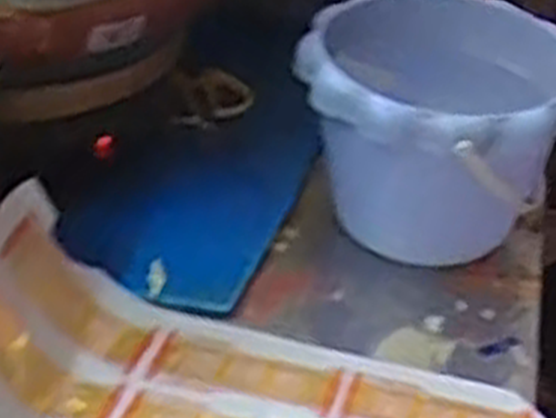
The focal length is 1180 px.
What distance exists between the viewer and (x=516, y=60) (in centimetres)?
67.7

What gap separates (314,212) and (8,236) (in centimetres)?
19.2

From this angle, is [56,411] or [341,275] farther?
[341,275]

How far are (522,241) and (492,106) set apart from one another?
8.1 centimetres

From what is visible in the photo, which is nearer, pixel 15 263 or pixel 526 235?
pixel 15 263

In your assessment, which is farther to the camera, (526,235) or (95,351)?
(526,235)

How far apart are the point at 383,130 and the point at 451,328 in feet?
0.374

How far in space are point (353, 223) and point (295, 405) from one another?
138 millimetres

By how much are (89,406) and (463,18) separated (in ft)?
0.994

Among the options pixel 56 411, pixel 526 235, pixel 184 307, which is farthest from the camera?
pixel 526 235

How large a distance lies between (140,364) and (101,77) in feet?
0.491

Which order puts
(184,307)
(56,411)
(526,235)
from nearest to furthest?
(56,411) < (184,307) < (526,235)

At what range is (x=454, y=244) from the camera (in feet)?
2.138

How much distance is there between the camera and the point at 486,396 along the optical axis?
0.573 m

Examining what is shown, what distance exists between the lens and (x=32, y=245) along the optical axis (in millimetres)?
567

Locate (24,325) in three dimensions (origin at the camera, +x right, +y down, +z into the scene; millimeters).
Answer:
(-116, 54, 556)

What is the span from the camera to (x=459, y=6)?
2.195 feet

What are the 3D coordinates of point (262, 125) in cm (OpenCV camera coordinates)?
(-0.9, -5.2, 74.7)

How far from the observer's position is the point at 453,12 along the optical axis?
0.673 m

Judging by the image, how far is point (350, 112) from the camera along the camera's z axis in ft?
1.928

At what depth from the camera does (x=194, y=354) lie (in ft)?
1.929

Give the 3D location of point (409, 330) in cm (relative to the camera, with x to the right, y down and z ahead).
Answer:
(6.8, 6.3, 61.1)

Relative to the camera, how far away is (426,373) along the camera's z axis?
585mm
